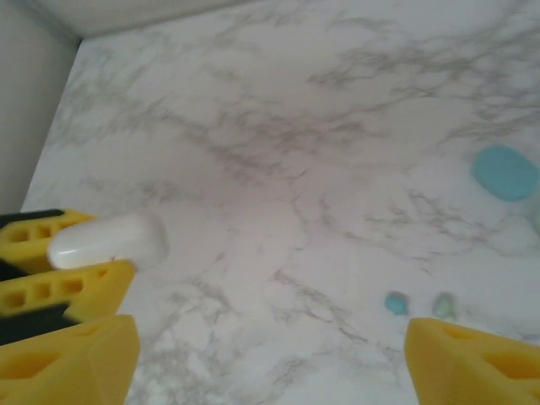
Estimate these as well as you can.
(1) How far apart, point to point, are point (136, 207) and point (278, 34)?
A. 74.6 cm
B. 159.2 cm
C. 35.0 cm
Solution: C
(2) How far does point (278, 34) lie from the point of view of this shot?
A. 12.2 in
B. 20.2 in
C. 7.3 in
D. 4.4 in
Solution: B
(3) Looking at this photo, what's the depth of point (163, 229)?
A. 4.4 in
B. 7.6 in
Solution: B
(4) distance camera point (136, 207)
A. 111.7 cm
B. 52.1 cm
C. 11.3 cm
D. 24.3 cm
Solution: B
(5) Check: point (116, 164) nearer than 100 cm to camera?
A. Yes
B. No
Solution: A
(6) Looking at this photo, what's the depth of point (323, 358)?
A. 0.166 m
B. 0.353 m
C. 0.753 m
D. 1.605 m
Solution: B
